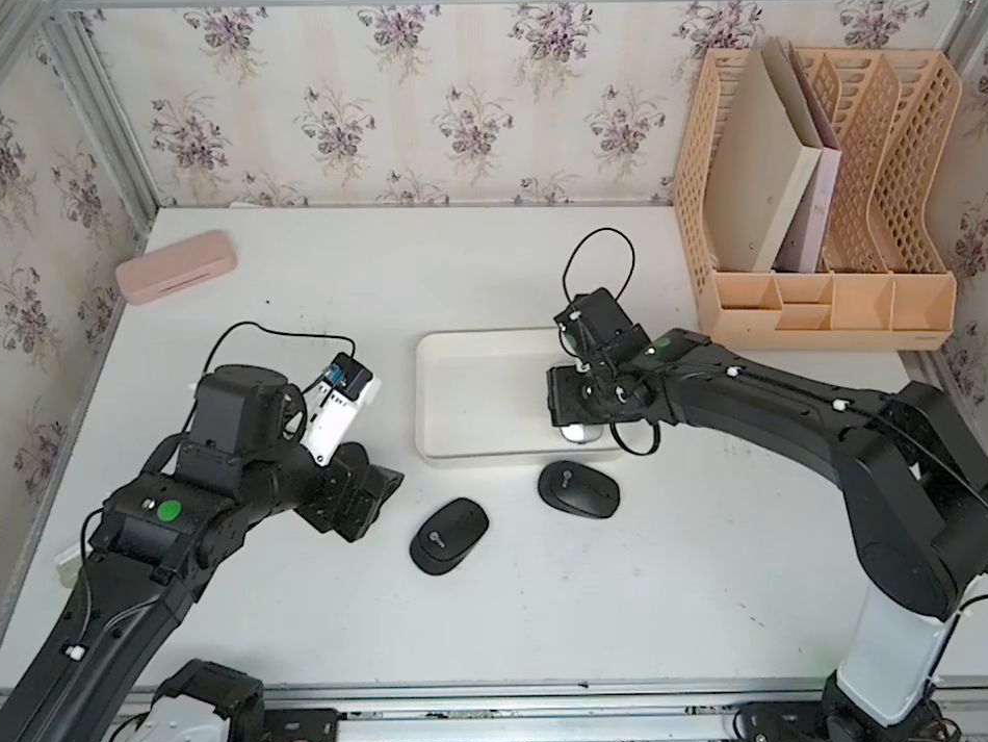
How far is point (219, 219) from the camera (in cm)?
125.1
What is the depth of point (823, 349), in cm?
105.0
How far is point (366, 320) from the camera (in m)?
1.090
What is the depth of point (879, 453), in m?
0.486
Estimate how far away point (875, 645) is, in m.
0.593
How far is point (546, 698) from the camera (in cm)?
79.4
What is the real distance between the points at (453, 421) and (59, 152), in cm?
64.7
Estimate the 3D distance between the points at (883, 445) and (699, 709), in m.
0.444
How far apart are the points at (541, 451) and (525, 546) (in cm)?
11.7
